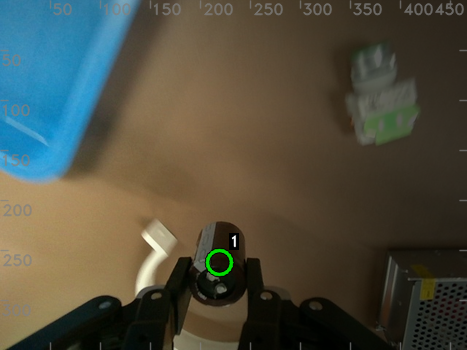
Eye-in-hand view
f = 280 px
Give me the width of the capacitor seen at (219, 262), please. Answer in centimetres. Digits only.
2.7
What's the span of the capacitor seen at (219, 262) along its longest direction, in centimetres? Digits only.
4.9
